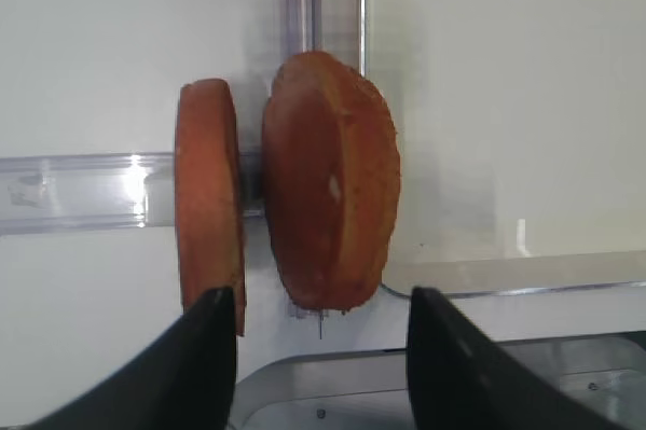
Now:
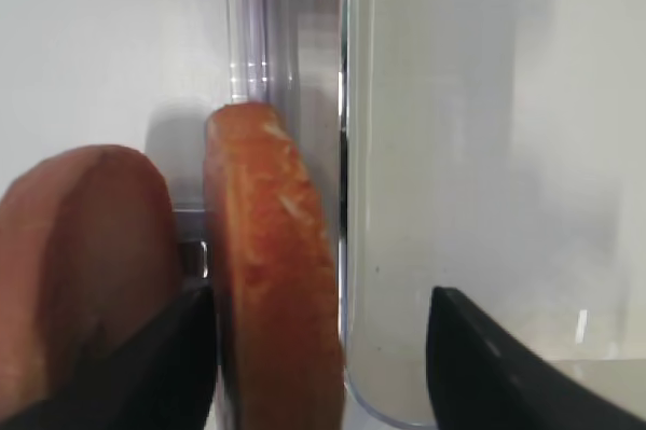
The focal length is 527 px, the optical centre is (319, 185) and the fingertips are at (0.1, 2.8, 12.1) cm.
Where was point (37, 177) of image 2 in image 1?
[199, 84]
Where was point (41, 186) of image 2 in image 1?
[203, 89]
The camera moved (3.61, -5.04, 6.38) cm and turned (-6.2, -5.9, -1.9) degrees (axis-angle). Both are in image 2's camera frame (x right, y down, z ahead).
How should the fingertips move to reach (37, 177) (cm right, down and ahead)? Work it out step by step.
Same point in image 1: (199, 84)
Lens distortion: small
Corrected for the turn = (199, 84) rotated by (6.2, 5.9, 1.9) degrees = (257, 23)
Parallax in x = 257 - 37 = 220 px
Pixels from centre = 257 - 319 = -62 px
Depth = (focal length * move right - pixels from centre * move ahead) / parallax = (527 * 3.61 - (-62) * 6.38) / 220 = (1902.47 - (-395.56)) / 220 = 2298.03 / 220 = 10.4 cm
Right of the camera = (x - centre x) * depth / focal length = (37 - 319) * 10.4 / 527 = -5.6 cm
Down from the camera = (y - centre y) * depth / focal length = (177 - 185) * 10.4 / 527 = -0.2 cm
From the fingertips = (right, down, depth) - fingertips = (-5.6, -0.2, 10.4) - (0.1, 2.8, 12.1) = (-5.7, -3.0, -1.7) cm
Between the fingers? no
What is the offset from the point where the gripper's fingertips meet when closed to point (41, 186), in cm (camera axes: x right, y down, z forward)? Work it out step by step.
Same point in image 1: (203, 89)
Lens distortion: small
Corrected for the turn = (203, 89) rotated by (6.2, 5.9, 1.9) degrees = (261, 28)
Parallax in x = 261 - 41 = 220 px
Pixels from centre = 261 - 319 = -58 px
Depth = (focal length * move right - pixels from centre * move ahead) / parallax = (527 * 3.61 - (-58) * 6.38) / 220 = (1902.47 - (-370.04)) / 220 = 2272.51 / 220 = 10.3 cm
Right of the camera = (x - centre x) * depth / focal length = (41 - 319) * 10.3 / 527 = -5.4 cm
Down from the camera = (y - centre y) * depth / focal length = (186 - 185) * 10.3 / 527 = 0.0 cm
From the fingertips = (right, down, depth) - fingertips = (-5.4, 0.0, 10.3) - (0.1, 2.8, 12.1) = (-5.5, -2.8, -1.8) cm
Between the fingers? no
